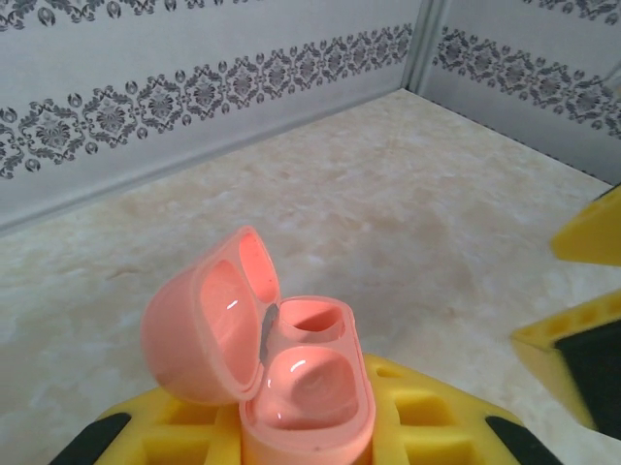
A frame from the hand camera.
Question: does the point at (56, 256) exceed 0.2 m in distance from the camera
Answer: Yes.

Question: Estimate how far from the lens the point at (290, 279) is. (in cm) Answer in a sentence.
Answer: From where the picture was taken, the point at (290, 279) is about 36.9 cm away.

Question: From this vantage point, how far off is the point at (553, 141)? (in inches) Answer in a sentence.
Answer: The point at (553, 141) is at a depth of 25.0 in.

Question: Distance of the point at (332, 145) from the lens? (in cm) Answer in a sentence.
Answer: The estimated depth of the point at (332, 145) from the camera is 55.3 cm.

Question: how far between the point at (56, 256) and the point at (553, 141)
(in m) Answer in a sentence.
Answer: Measured point to point, the point at (56, 256) and the point at (553, 141) are 0.733 m apart.

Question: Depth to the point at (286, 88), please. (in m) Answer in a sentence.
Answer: The range from the camera to the point at (286, 88) is 0.574 m.

